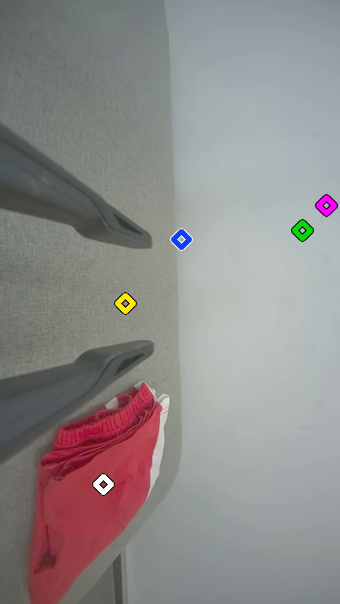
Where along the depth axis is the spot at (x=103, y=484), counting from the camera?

0.222 m

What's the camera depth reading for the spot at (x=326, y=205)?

0.438 m

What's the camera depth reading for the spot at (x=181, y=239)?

0.596 m

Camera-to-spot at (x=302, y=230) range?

0.458 m

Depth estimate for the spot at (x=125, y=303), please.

0.297 m

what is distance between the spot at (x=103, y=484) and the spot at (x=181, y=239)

0.524 m

